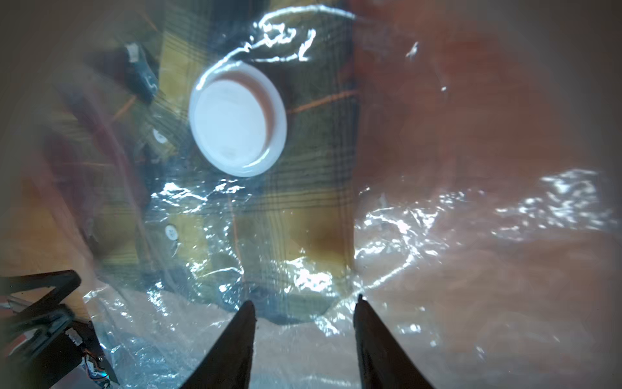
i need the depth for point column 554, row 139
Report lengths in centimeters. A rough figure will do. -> 11 cm
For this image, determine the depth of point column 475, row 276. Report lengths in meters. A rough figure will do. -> 0.14 m
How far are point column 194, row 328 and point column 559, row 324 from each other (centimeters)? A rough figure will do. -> 32 cm
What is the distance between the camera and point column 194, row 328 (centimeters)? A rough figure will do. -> 26 cm
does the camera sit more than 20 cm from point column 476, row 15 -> no
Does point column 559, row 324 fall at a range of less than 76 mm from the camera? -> no
